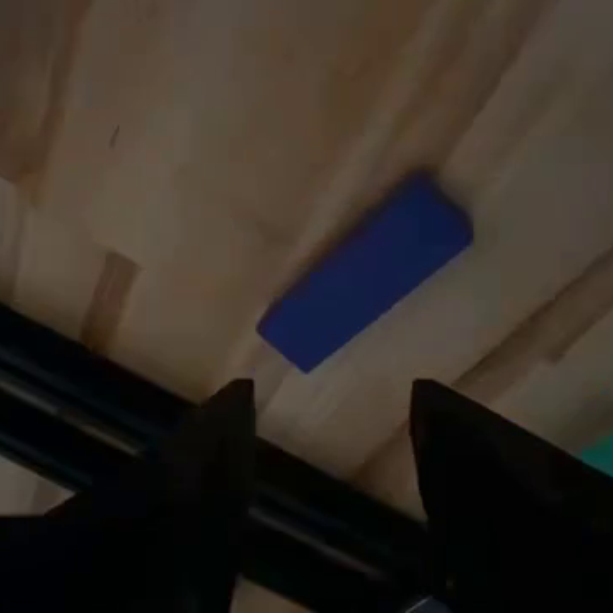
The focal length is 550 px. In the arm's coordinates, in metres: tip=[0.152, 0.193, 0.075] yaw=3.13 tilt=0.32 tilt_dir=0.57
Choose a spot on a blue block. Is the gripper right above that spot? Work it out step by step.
Blue block: pixel (409, 237)
Spot straight below the gripper: (378, 272)
Offset right in the picture ≈ 0.008 m
Offset up in the picture ≈ 0.011 m
Picture right, in the arm's axes = (cos(yaw), sin(yaw)) = (cos(3.13), sin(3.13)) = (-1.000, 0.012)
Picture up, in the arm's axes = (-sin(yaw), cos(yaw)) = (-0.012, -1.000)
Move = offset right × picture right + offset up × picture up = 0.008 × (-1.000, 0.012) + 0.011 × (-0.012, -1.000) = (-0.008, -0.011) m
Target = tip + move = (0.152, 0.193) + (-0.008, -0.011) = (0.144, 0.182) m
Distance to move = √((-0.008)² + (-0.011)²) = 0.014 m
Lined up (within 0.02 m)? 0.014 < 0.02, so yes
